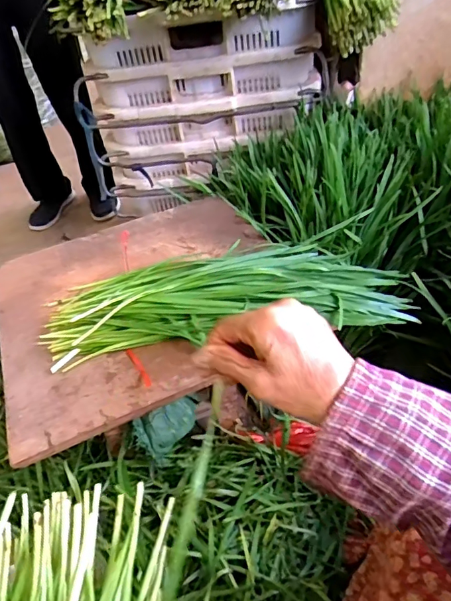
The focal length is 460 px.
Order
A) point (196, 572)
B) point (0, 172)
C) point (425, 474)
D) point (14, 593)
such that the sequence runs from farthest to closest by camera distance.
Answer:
point (0, 172), point (196, 572), point (14, 593), point (425, 474)

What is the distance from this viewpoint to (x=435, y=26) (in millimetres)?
817

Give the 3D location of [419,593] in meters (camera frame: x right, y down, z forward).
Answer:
(0.151, 0.228, 0.355)

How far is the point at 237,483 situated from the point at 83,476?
0.266 meters

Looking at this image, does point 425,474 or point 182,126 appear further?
point 182,126

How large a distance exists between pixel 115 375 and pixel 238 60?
628 millimetres

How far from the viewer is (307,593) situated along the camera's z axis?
0.579m

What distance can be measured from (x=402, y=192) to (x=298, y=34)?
35.3cm

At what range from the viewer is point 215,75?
0.881m

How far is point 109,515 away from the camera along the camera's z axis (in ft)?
2.172

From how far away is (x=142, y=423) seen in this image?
0.674m

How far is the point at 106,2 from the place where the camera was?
691 millimetres

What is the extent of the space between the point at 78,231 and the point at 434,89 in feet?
3.800

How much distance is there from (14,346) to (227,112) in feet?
1.925

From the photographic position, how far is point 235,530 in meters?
0.607

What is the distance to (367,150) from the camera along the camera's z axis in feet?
2.693

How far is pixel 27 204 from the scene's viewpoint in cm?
167.2

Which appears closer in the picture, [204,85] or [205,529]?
[205,529]

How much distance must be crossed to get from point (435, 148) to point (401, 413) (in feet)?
2.077

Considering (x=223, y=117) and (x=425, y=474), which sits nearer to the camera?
(x=425, y=474)

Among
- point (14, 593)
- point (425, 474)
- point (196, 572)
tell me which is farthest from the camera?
point (196, 572)

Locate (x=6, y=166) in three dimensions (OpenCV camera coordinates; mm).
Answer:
(-942, -579, 1962)

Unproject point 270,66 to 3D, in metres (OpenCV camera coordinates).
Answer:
(0.086, -0.445, 0.865)
